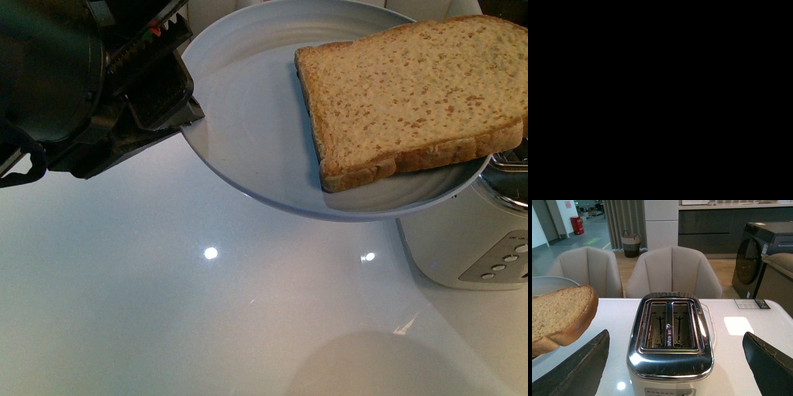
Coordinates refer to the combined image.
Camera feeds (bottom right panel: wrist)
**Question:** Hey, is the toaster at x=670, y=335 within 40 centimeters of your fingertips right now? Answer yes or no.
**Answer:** Yes.

